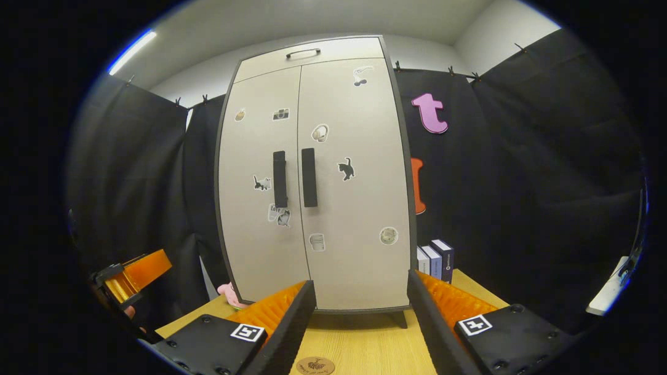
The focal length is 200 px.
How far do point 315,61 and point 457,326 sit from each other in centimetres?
71.1

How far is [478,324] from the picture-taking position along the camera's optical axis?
4.8 centimetres

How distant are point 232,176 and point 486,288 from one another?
148.1 centimetres

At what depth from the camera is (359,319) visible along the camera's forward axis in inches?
23.54

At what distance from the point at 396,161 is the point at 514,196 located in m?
0.851

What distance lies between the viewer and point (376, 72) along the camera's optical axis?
47.6 centimetres

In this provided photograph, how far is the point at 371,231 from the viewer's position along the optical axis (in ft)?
1.507

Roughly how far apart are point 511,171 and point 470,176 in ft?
0.842

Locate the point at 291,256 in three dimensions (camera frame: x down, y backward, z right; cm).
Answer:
(20.5, -48.0, -11.3)

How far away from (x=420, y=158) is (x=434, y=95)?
1.564 feet

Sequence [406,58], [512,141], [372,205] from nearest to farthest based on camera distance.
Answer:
1. [372,205]
2. [512,141]
3. [406,58]

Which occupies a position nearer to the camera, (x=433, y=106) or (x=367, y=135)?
(x=367, y=135)

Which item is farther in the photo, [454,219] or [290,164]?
[454,219]

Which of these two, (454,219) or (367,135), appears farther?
(454,219)

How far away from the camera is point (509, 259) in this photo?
69.6 centimetres

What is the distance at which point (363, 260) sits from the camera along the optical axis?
0.460 meters

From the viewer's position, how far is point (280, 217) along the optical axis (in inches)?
19.08

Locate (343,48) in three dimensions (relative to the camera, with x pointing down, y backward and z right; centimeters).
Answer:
(-53.2, -50.0, 1.6)

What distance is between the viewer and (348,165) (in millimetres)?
469

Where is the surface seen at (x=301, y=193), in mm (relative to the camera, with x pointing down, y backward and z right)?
(18, -479, -78)

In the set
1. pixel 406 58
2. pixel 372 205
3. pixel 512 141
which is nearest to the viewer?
pixel 372 205

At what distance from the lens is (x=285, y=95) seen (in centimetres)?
50.6

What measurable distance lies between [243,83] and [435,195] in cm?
103.6
